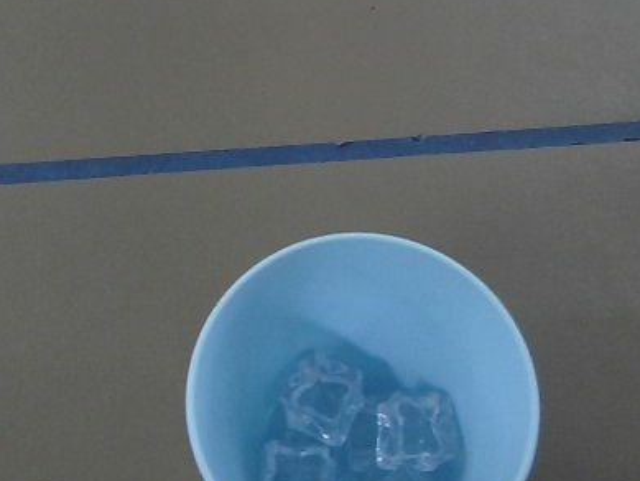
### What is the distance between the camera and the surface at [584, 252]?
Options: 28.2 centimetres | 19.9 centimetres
28.2 centimetres

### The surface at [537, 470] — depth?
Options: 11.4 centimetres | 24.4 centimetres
24.4 centimetres

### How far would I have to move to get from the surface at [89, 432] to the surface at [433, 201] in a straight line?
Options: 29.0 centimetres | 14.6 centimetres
14.6 centimetres

